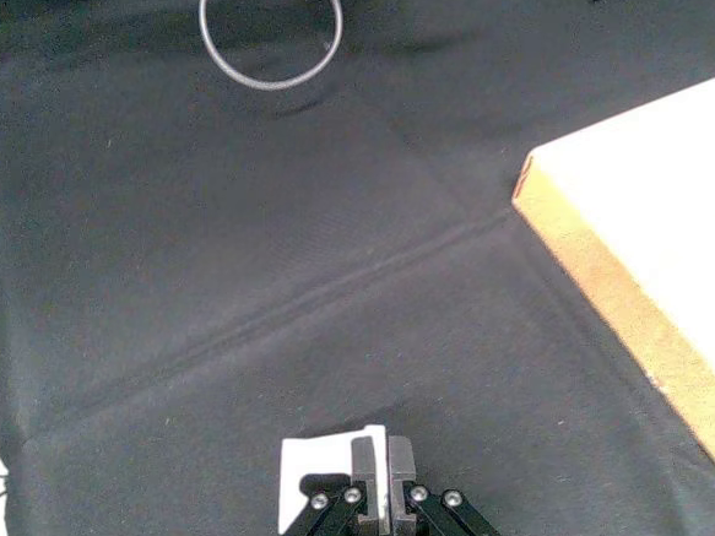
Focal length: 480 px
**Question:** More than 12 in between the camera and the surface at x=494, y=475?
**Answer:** nope

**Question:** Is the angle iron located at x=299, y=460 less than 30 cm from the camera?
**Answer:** yep

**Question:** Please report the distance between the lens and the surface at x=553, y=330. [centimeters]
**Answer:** 24.1

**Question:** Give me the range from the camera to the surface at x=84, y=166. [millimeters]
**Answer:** 296

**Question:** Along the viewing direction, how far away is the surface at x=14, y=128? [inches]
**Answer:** 12.3

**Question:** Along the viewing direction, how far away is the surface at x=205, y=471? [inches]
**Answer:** 8.2

